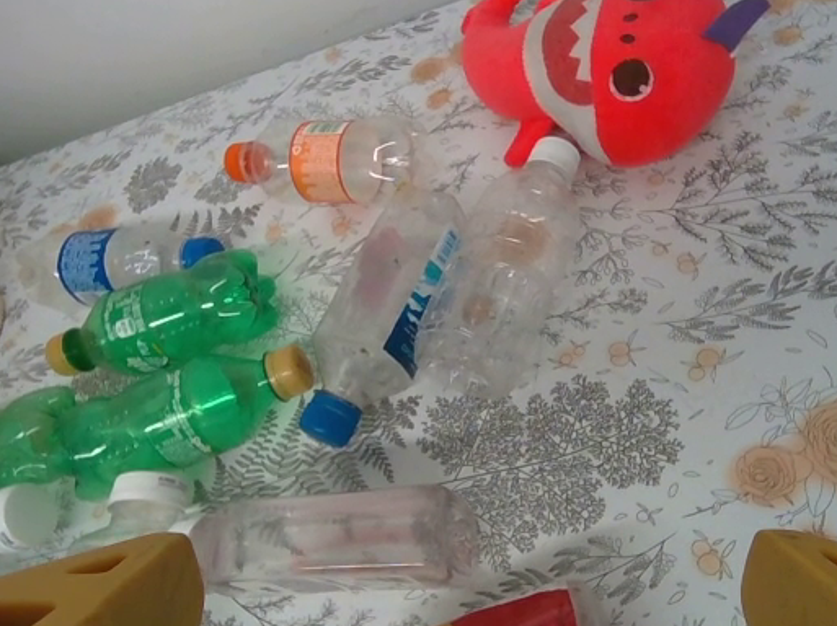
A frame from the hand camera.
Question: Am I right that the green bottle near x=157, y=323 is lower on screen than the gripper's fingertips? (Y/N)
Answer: N

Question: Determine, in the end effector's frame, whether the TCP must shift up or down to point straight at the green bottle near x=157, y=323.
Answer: Down

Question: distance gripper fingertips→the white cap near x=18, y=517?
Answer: 40.2 cm

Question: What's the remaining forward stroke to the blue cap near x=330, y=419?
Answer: 22.4 cm

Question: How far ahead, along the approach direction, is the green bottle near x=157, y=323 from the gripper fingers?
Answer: 29.7 cm

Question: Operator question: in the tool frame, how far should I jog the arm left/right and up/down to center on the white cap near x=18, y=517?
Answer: Left 27.0 cm, down 19.8 cm

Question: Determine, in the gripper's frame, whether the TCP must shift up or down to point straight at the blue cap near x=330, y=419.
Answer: Down

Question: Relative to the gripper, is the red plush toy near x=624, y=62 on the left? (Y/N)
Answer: N

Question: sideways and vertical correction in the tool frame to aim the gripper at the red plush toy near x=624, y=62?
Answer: Right 8.6 cm, up 4.8 cm

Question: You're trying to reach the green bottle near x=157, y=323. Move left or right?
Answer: Left

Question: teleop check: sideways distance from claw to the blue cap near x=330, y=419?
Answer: Left 7.6 cm

